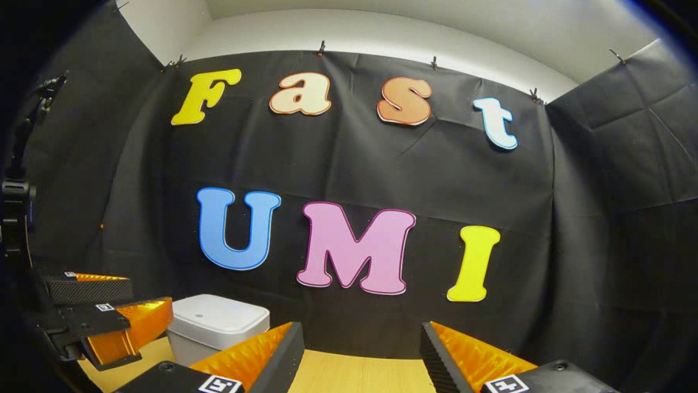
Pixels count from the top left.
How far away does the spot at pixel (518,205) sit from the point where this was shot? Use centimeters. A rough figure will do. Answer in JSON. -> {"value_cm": 85}
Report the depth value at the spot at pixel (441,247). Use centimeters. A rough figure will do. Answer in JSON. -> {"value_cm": 82}
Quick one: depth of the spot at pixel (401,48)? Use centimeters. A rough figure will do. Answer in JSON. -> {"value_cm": 109}
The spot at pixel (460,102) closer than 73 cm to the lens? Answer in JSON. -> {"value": false}
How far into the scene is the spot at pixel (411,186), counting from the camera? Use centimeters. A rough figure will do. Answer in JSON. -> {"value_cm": 86}
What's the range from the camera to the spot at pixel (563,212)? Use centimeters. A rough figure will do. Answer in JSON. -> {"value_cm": 81}
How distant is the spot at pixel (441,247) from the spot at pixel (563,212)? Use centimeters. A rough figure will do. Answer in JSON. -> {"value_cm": 65}
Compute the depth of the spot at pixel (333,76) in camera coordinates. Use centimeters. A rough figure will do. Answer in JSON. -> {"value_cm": 96}
